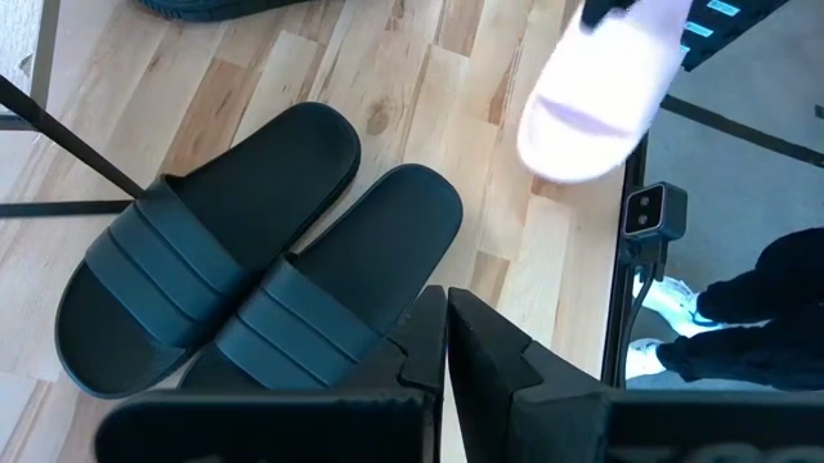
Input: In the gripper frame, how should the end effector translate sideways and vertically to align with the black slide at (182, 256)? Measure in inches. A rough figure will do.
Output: 6 in to the left; 2 in down.
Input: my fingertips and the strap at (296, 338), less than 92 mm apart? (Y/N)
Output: N.
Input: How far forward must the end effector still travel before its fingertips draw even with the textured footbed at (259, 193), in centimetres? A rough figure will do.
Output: 20 cm.
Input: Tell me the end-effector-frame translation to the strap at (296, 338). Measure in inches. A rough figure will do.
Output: 3 in to the left; 4 in down; 5 in forward.
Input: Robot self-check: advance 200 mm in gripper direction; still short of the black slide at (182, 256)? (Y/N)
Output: N.
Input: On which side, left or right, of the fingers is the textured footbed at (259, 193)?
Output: Left.
